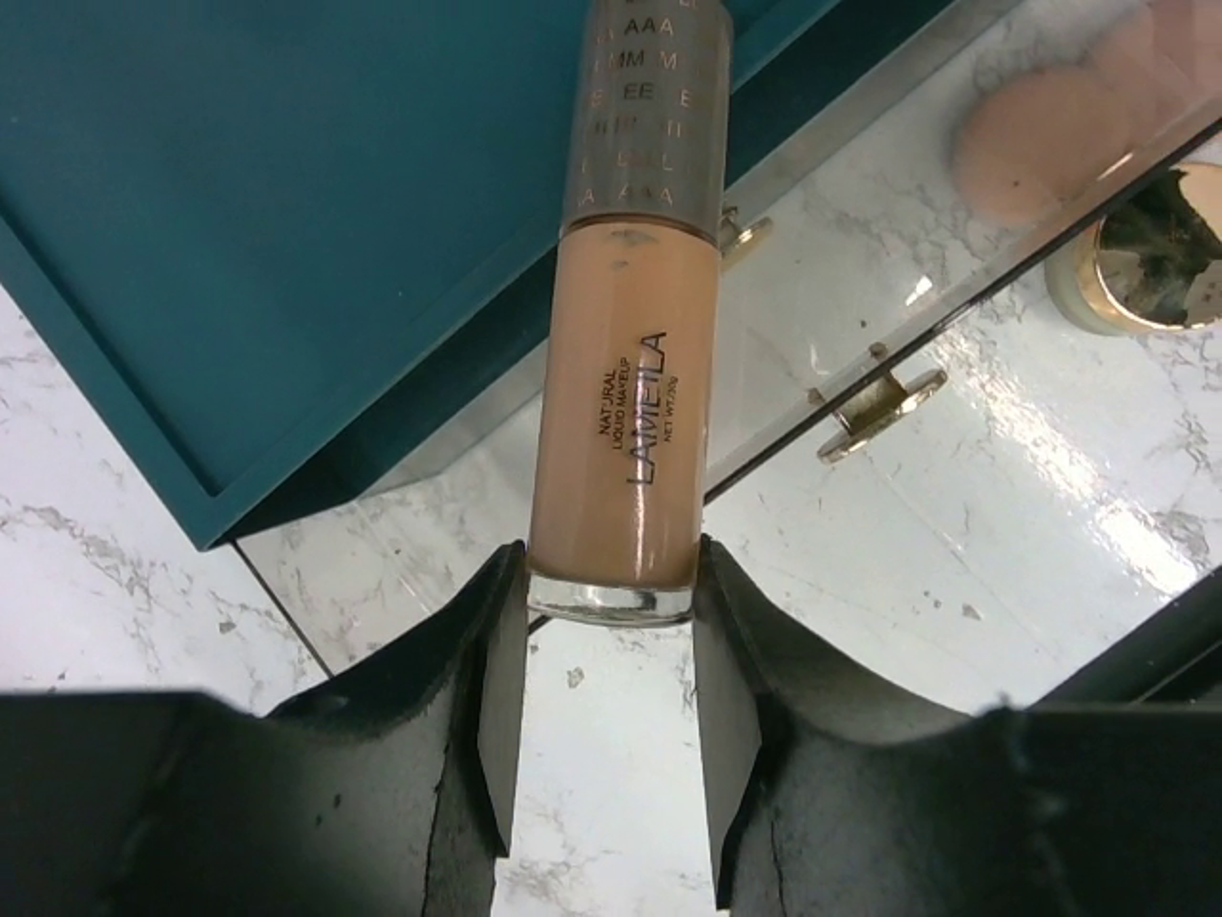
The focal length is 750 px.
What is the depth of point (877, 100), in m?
0.288
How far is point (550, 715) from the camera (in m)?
0.364
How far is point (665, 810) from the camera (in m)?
0.359
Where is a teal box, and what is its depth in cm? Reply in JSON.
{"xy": [281, 209], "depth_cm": 18.7}
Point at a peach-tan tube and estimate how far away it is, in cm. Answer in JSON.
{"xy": [634, 306], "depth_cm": 13.0}
